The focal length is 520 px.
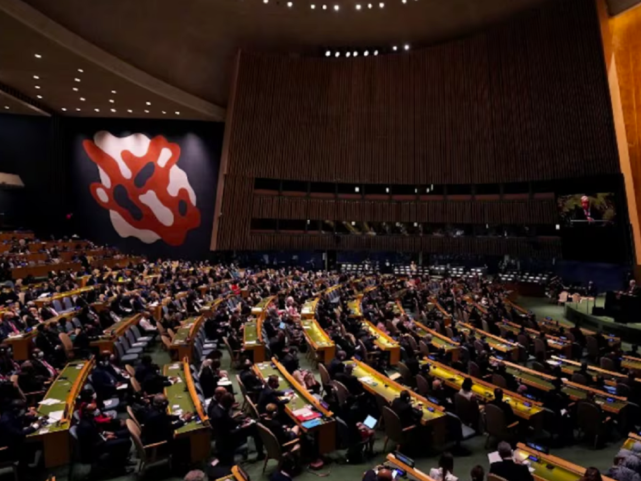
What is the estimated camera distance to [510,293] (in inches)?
940

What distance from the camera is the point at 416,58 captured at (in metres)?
30.8

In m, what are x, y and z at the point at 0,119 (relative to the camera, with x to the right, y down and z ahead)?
(-18.90, -7.19, 32.71)

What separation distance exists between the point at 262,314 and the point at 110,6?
1532cm

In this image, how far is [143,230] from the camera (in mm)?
33817

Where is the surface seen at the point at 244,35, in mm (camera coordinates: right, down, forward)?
(-4242, -11640, 29945)

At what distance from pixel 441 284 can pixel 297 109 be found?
47.2 ft

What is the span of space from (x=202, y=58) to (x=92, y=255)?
1264 centimetres

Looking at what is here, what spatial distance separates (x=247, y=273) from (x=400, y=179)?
10980mm

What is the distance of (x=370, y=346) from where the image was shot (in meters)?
12.0

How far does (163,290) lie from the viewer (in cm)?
2038

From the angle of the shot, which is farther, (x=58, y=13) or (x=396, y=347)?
(x=58, y=13)

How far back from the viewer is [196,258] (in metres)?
33.4

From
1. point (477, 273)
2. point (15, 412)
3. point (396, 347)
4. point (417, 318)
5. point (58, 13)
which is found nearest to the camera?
point (15, 412)

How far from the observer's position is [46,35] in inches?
775

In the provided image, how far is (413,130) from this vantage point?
1221 inches

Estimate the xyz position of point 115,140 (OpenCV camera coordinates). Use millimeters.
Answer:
(-12573, -6171, 33382)

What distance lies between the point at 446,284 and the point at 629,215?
8.48 meters

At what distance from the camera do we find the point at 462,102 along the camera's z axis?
29323 millimetres

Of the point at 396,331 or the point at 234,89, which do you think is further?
the point at 234,89

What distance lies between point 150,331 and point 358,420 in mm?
8564

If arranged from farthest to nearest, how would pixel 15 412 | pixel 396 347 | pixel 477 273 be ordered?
pixel 477 273 > pixel 396 347 > pixel 15 412

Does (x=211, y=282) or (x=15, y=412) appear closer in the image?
(x=15, y=412)
